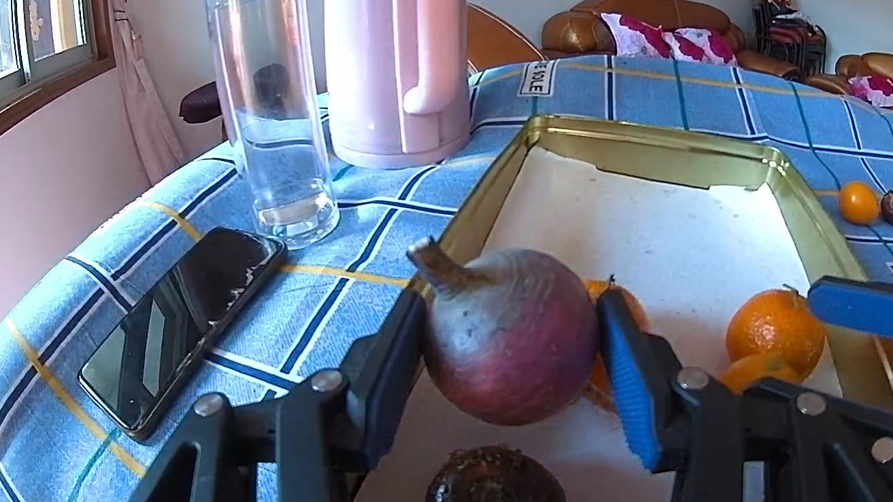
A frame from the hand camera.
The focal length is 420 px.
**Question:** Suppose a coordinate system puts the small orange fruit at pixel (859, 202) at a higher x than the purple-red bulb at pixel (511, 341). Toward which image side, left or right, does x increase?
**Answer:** right

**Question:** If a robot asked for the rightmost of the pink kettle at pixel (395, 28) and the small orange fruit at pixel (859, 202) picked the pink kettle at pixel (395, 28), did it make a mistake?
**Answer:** yes

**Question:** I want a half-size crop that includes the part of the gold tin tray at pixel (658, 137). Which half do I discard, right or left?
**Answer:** left

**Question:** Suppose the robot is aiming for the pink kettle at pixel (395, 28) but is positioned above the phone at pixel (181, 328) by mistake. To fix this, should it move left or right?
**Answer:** right

